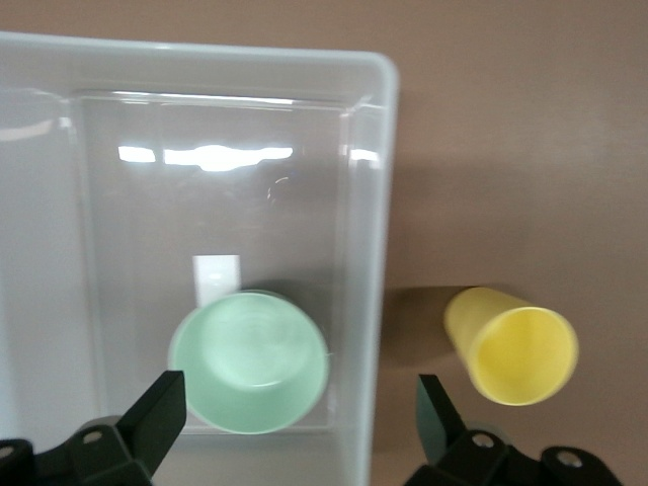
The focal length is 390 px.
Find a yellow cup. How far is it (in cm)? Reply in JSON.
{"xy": [516, 346], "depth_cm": 33.3}
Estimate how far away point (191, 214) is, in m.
0.325
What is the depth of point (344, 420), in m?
0.342
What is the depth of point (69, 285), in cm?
31.8
